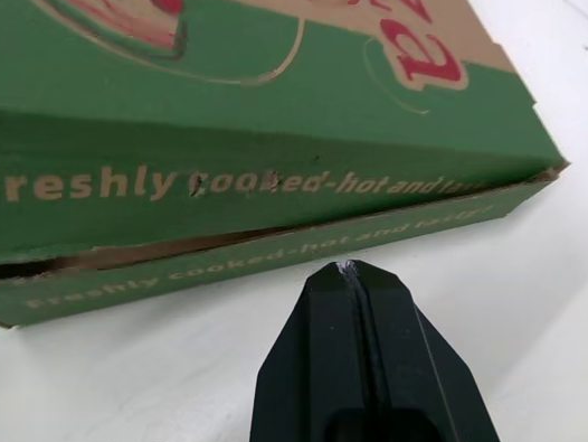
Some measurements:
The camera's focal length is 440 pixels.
Let me know how far beyond the surface at (25, 188) the surface at (571, 303) sits along the viewing direction. Use centimetres. -> ~9.4 centimetres
